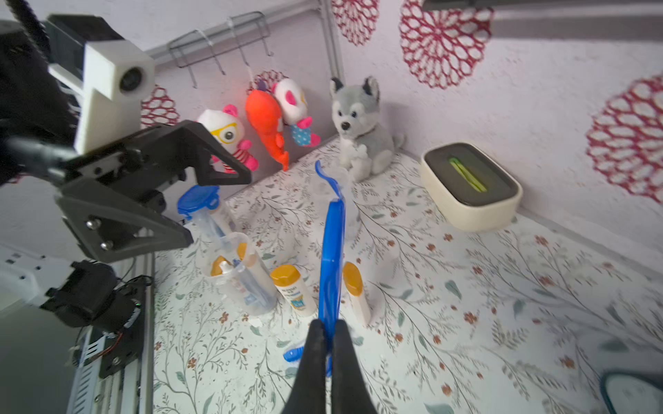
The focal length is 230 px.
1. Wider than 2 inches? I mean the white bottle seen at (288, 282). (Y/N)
N.
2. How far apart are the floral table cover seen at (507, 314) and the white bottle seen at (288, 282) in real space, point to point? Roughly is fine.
13 inches.
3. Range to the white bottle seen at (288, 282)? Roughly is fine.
13 inches.
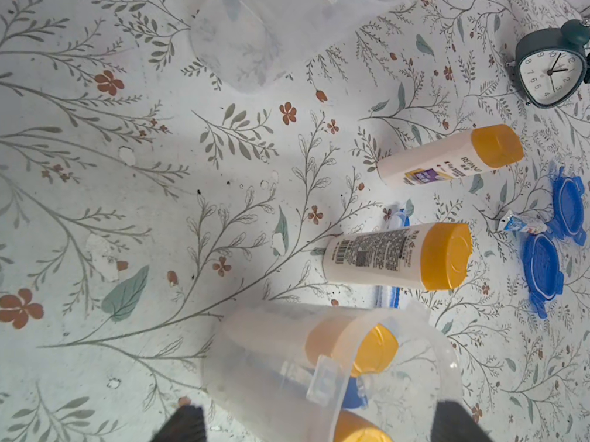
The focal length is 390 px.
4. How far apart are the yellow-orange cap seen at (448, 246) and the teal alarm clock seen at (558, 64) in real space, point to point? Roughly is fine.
16 inches.
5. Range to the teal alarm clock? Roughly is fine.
20 inches.
